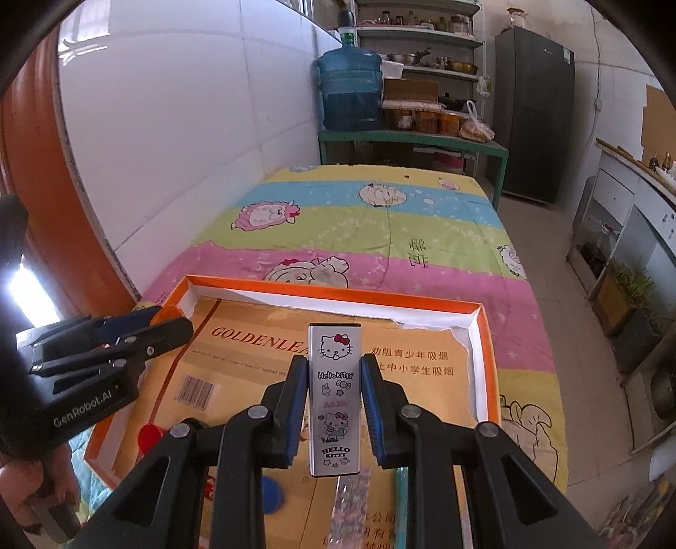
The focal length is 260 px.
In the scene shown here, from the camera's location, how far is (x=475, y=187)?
473mm

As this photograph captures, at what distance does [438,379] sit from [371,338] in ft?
0.220

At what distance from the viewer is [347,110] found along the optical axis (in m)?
0.889

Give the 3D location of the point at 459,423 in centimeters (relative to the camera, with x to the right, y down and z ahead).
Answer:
(9.0, 9.3, 15.7)

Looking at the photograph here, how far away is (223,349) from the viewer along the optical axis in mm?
216

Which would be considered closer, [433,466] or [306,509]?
[433,466]

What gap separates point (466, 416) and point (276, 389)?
14.6cm

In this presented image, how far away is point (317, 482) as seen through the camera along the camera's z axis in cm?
13.8

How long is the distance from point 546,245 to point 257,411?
176.0cm

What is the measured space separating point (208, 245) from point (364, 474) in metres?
0.357

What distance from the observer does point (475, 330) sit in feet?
0.649

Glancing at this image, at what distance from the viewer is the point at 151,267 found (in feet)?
1.018

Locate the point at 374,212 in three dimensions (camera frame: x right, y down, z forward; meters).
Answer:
(0.061, -0.129, 0.388)

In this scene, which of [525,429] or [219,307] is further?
[219,307]

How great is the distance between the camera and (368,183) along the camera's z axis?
47.9 centimetres

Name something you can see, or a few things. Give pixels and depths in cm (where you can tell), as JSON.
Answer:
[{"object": "blue water jug", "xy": [350, 93]}, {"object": "blue cap", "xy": [270, 487], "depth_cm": 12.6}, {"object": "silver Hello Kitty box", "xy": [333, 397], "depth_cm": 11.0}, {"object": "striped cartoon-sheep cloth", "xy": [380, 236], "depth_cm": 33.6}, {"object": "white tiled wall", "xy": [169, 126], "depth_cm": 27.4}]

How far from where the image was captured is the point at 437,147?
157.6 cm
